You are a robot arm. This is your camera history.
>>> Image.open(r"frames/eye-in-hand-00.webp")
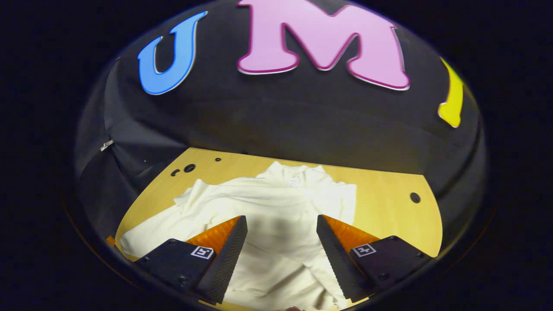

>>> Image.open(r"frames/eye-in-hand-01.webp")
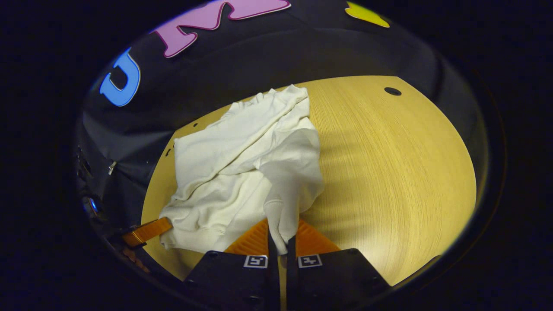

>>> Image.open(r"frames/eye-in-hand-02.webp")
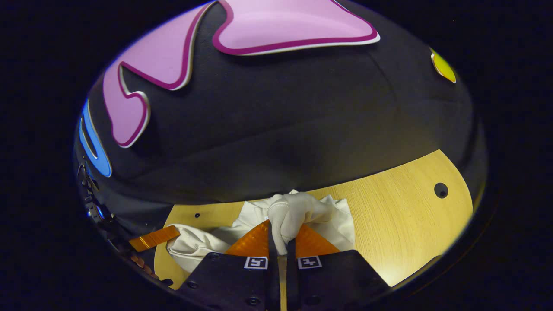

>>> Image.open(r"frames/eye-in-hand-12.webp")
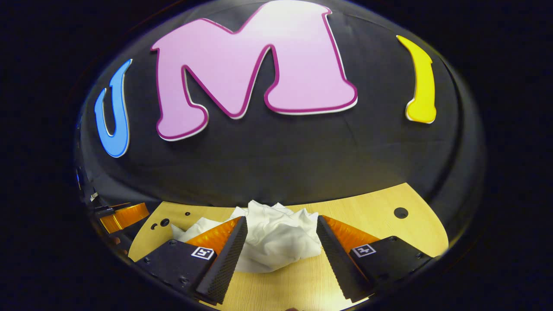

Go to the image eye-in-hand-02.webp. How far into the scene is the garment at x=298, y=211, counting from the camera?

0.127 m.

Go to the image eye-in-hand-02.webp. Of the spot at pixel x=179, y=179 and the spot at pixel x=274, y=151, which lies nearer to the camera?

The spot at pixel x=274, y=151.

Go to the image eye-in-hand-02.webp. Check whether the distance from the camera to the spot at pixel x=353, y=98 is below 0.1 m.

No.

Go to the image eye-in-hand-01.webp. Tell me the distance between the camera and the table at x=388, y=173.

0.178 m.

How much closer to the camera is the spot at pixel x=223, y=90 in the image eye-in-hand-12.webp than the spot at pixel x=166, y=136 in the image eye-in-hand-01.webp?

0.394 m.

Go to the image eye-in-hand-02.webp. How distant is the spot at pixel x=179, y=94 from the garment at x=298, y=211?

0.189 m.

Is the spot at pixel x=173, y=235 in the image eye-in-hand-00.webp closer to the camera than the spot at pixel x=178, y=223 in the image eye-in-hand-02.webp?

Yes.

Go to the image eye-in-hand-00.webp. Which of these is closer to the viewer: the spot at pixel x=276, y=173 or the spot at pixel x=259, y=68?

The spot at pixel x=259, y=68.

